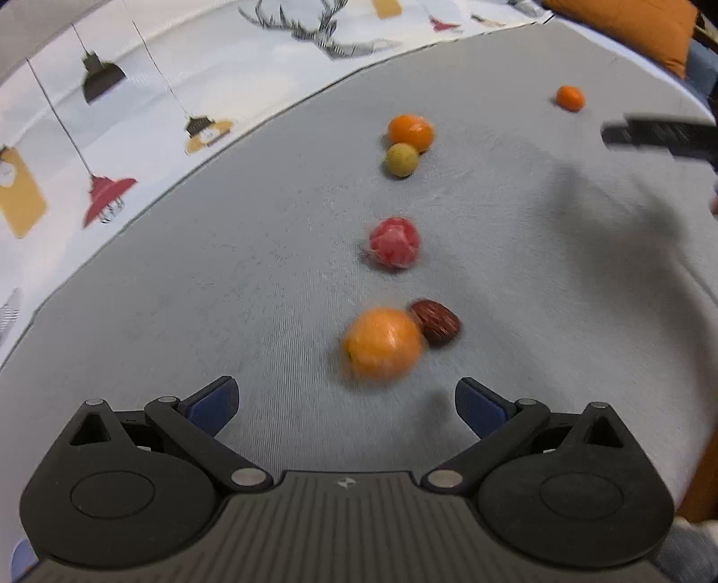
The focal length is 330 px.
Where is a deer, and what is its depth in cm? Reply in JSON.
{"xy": [327, 39], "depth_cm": 38.2}
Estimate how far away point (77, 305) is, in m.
0.225
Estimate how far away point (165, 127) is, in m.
0.313
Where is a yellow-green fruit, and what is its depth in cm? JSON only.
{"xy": [400, 158], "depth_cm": 23.6}
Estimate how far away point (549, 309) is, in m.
0.167
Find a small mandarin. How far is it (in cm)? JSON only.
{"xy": [570, 98], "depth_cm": 27.8}
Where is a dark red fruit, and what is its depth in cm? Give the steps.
Pixel: (436, 322)
Edge pixels: (423, 299), (450, 341)
Apparent size = √((450 − 423)² + (341 − 299)²) = 50 px
Real size ≈ 2.6 cm
Depth = focal length × real size / apparent size = 330 × 2.6 / 50 = 17.2 cm
